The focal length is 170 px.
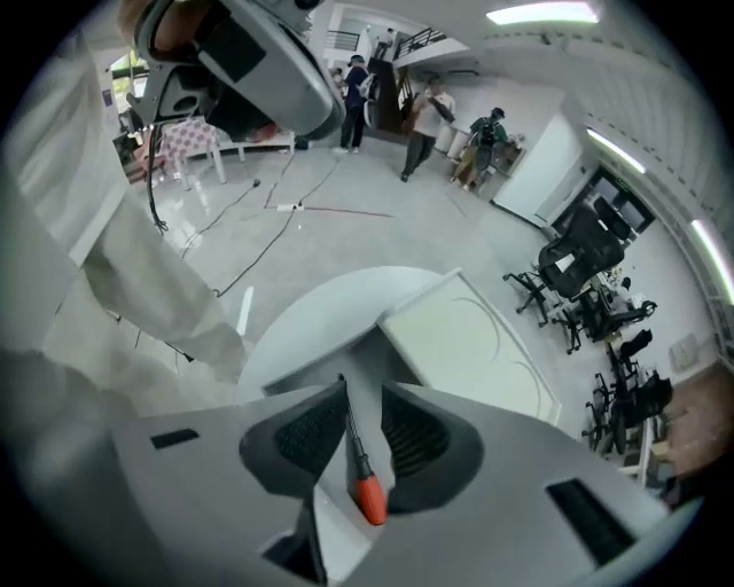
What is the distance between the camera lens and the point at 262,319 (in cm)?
82.5

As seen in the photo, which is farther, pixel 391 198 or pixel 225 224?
pixel 391 198

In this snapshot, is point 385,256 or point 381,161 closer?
point 385,256

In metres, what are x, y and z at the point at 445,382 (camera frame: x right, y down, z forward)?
(0.066, 0.071, 0.128)

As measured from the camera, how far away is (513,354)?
15.4 centimetres

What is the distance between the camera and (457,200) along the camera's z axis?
7.285 feet

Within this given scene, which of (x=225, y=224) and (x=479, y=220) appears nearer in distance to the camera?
(x=225, y=224)

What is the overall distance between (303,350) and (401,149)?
3681mm

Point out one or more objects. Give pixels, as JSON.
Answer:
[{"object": "screwdriver", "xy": [371, 499]}]

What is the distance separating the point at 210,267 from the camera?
2.888ft

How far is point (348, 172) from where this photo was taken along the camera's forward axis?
6.056 ft

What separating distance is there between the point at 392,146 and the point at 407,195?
159.4cm

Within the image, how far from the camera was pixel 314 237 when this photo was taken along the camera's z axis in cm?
117.5

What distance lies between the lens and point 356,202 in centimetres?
151.7

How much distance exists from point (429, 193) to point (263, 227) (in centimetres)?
207.8

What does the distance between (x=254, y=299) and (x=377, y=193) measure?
1604mm

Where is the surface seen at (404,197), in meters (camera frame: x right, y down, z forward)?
(0.431, -1.135, 1.797)

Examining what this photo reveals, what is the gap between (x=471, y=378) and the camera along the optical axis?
0.133 metres
